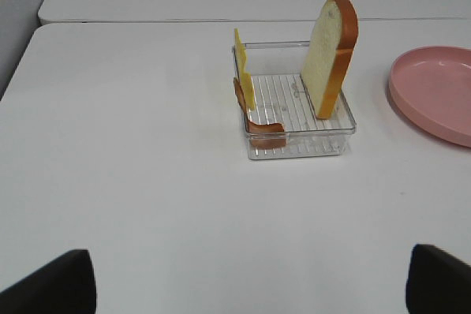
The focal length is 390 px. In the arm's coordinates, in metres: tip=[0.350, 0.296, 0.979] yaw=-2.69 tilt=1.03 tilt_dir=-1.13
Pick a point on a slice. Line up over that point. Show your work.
Slice: pixel (334, 37)
Where the gripper would land: below the image
Gap right in the image: about 0.106 m
Gap up in the image: about 0.367 m
Image right, in the arm's axes = (cos(yaw), sin(yaw)) = (cos(-2.69), sin(-2.69)) = (-0.900, -0.436)
Image up, in the arm's axes = (-sin(yaw), cos(yaw)) = (0.436, -0.900)
Move = gap right * image right + gap up * image up = 0.106 * (-0.900, -0.436) + 0.367 * (0.436, -0.900) = (0.065, -0.377) m
Target = tip + move = (0.350, 0.296) + (0.065, -0.377) = (0.415, -0.081) m
Length of the move = sqrt(0.065^2 + (-0.377)^2) = 0.383 m
Lined up to begin with (within 0.02 m)? 0.383 >= 0.02, so no
